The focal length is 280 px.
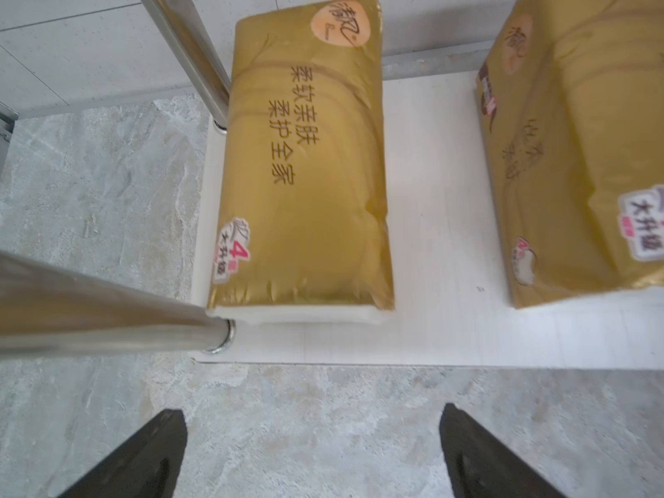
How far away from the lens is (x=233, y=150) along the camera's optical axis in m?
0.129

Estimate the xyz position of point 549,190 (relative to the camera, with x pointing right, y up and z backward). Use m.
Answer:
(0.103, 0.026, -0.140)

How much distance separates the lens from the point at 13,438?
0.230 metres

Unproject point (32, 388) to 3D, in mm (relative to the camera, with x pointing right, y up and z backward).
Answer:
(-283, -122, -241)

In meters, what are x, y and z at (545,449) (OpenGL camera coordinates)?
(0.151, -0.134, -0.204)

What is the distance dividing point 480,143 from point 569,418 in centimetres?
19.4

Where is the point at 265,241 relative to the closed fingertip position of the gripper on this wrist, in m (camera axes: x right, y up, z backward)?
(-0.022, 0.056, -0.020)

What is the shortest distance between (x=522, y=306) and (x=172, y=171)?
1.060ft

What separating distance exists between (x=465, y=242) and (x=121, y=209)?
0.325 metres

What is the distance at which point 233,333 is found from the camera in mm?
177

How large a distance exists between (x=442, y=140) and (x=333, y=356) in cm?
15.4

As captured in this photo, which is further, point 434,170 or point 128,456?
point 434,170

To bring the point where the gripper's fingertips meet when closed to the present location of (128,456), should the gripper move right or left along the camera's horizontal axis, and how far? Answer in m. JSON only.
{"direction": "left", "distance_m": 0.045}

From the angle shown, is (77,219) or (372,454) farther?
(77,219)

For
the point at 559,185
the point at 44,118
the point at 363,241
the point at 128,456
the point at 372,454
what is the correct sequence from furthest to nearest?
the point at 44,118 → the point at 372,454 → the point at 559,185 → the point at 363,241 → the point at 128,456

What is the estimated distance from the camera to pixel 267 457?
0.701ft

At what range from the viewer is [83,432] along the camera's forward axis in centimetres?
22.8

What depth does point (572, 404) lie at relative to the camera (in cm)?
21.0

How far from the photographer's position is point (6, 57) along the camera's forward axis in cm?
29.1

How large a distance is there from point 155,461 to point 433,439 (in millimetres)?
201

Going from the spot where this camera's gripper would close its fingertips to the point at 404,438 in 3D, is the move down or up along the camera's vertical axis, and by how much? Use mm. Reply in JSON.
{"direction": "down", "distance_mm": 81}

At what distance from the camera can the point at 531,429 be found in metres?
0.207

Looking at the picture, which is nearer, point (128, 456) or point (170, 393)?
point (128, 456)

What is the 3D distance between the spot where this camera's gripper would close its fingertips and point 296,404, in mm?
146

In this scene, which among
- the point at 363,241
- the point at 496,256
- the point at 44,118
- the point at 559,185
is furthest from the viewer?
the point at 44,118

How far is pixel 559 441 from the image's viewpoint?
20.4 cm

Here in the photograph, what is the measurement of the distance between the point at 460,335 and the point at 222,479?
209 mm
